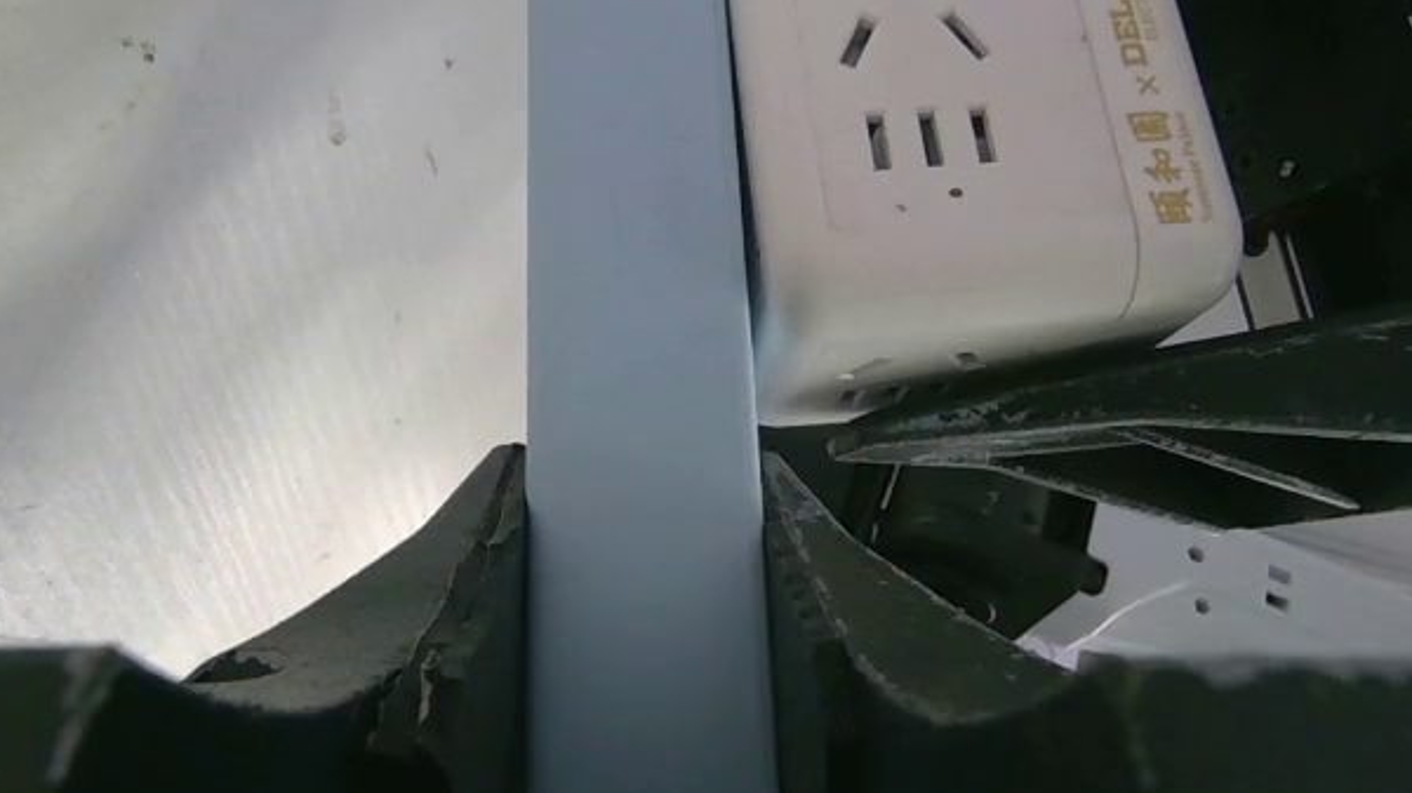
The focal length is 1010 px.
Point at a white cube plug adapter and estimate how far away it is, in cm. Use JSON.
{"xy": [996, 224], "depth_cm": 12.4}
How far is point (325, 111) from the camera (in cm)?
20.9
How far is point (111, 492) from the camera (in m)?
0.17
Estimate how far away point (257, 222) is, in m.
0.20
